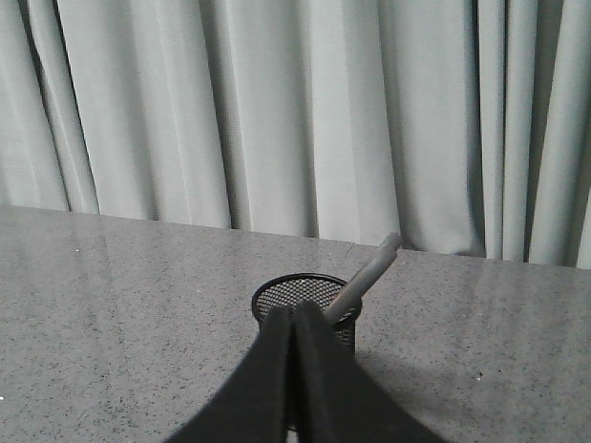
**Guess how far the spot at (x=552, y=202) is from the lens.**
60.9cm.

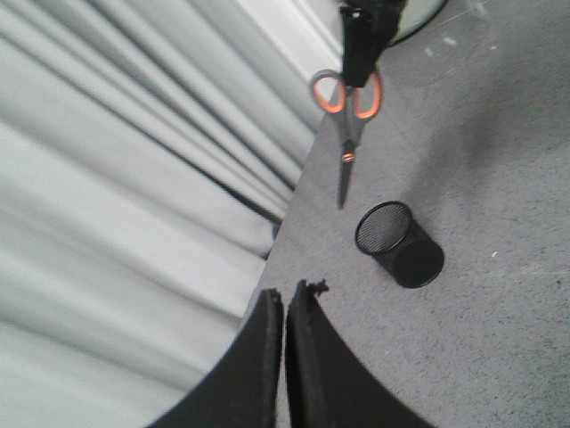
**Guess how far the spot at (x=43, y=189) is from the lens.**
63.0cm.

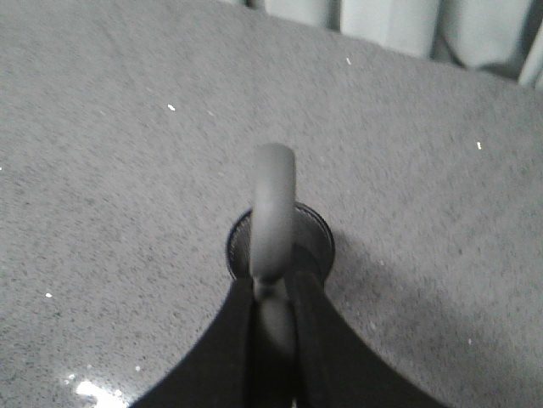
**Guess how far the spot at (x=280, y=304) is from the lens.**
9.4cm.

